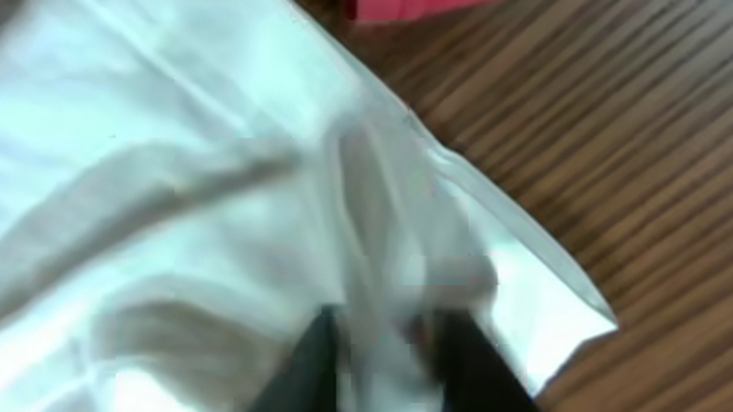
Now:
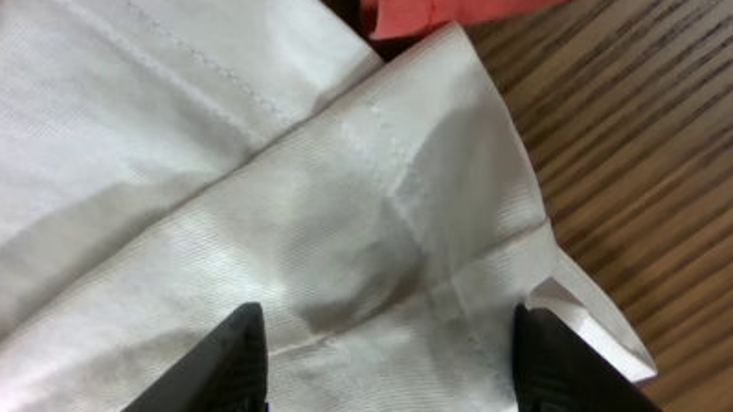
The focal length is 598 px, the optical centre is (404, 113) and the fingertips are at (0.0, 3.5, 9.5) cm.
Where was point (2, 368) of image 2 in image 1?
[23, 328]
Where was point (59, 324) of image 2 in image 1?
[75, 288]
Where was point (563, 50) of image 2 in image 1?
[524, 34]
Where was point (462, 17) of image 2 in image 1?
[431, 6]
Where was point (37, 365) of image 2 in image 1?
[56, 325]
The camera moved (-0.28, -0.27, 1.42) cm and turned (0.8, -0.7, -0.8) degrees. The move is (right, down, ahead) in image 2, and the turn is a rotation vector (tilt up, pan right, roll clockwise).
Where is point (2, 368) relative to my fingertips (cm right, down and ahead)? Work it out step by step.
Match in image 1: (23, 328)
Lens distortion: small
Without the rotation = (23, 328) rotated by (-0.8, 0.7, 0.8) degrees = (28, 330)
Disparity in y = 330 − 368 = -38 px
Pixels from centre = 330 − 113 = 217 px
Depth = (focal length × move down − pixels from centre × move ahead) / disparity = (598 × (-0.27) − 217 × 1.42) / (-38) = (-161.46 − 308.14) / (-38) = -469.6 / (-38) = 12.4 cm
Right of the camera = (x − centre x) × depth / focal length = (2 − 404) × 12.4 / 598 = -8.3 cm
Down from the camera = (y − centre y) × depth / focal length = (368 − 113) × 12.4 / 598 = 5.3 cm
Offset = (right, down, depth) − fingertips = (-8.3, 5.3, 12.4) − (0.0, 3.5, 9.5) = (-8.3, 1.8, 2.9) cm
Between the fingers? no
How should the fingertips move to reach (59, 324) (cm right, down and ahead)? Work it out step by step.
Match in image 1: (75, 288)
Lens distortion: small
Without the rotation = (75, 288) rotated by (-0.8, 0.7, 0.8) degrees = (81, 291)
Disparity in y = 291 − 324 = -33 px
Pixels from centre = 291 − 113 = 178 px
Depth = (focal length × move down − pixels from centre × move ahead) / disparity = (598 × (-0.27) − 178 × 1.42) / (-33) = (-161.46 − 252.76) / (-33) = -414.22 / (-33) = 12.6 cm
Right of the camera = (x − centre x) × depth / focal length = (59 − 404) × 12.6 / 598 = -7.3 cm
Down from the camera = (y − centre y) × depth / focal length = (324 − 113) × 12.6 / 598 = 4.4 cm
Offset = (right, down, depth) − fingertips = (-7.3, 4.4, 12.6) − (0.0, 3.5, 9.5) = (-7.3, 0.9, 3.1) cm
Between the fingers? no
